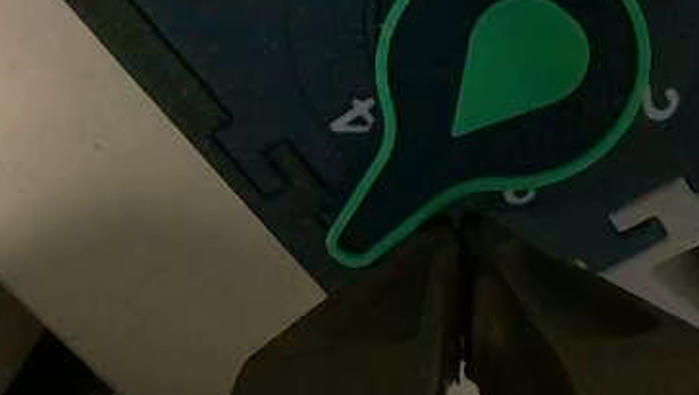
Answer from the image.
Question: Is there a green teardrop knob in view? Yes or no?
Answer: yes

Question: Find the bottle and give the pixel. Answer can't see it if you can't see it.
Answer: can't see it

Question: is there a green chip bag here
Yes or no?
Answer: no

